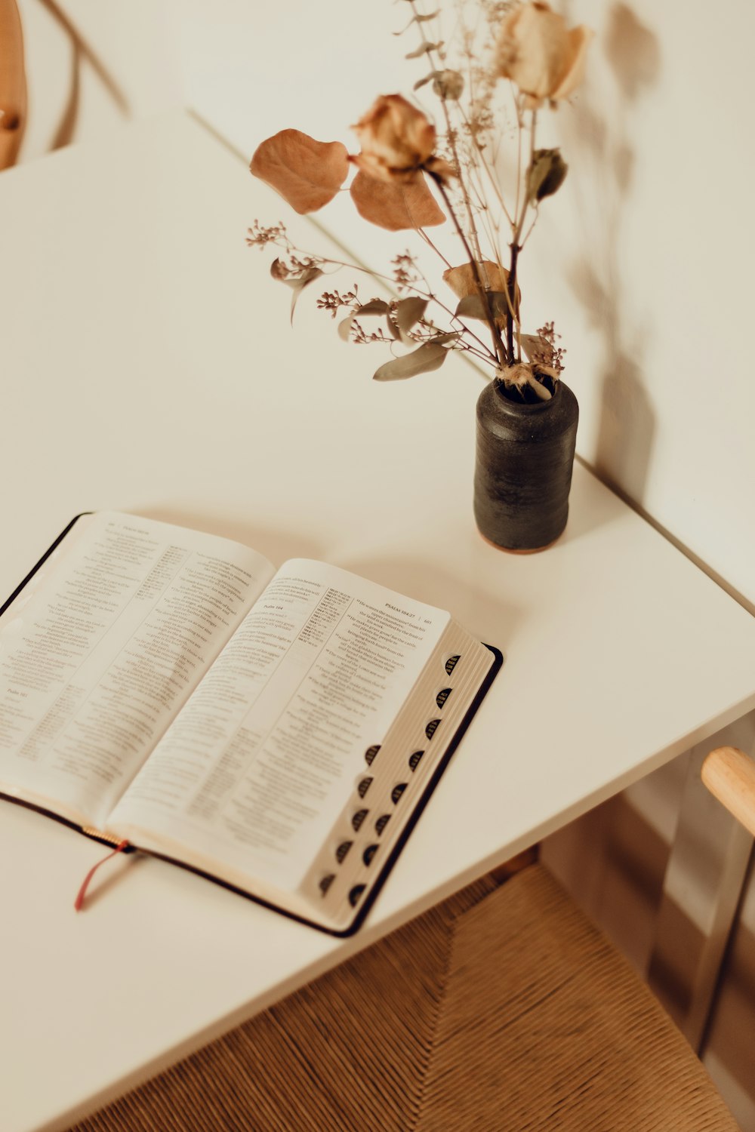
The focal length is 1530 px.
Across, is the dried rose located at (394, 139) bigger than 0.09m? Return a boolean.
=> false
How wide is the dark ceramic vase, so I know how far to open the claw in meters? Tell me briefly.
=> roughly 0.063m
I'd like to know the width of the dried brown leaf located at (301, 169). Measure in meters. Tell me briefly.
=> About 0.045m, judging by the image.
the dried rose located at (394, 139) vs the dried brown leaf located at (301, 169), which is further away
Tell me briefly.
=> The dried brown leaf is deeper.
